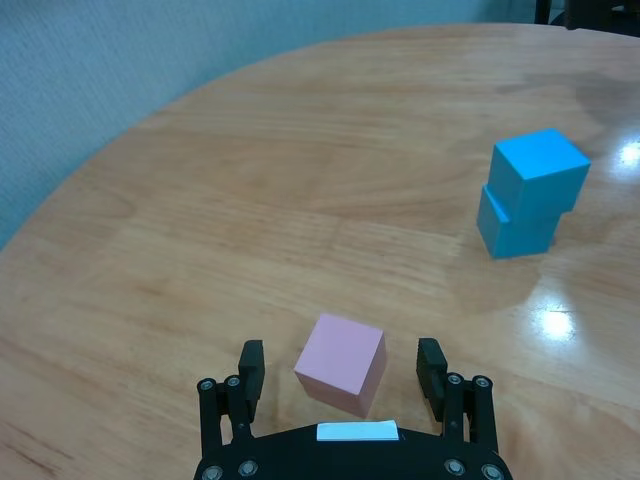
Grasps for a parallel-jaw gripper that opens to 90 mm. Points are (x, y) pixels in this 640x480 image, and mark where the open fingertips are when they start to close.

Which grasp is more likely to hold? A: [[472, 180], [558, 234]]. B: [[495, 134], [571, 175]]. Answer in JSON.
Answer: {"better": "A", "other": "slips"}

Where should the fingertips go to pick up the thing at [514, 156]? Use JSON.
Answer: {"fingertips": [[445, 201], [617, 209]]}

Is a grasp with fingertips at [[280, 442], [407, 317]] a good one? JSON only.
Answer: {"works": true}

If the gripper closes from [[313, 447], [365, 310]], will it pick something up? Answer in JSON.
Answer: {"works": true}

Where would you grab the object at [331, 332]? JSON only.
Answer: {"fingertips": [[296, 355], [401, 392]]}

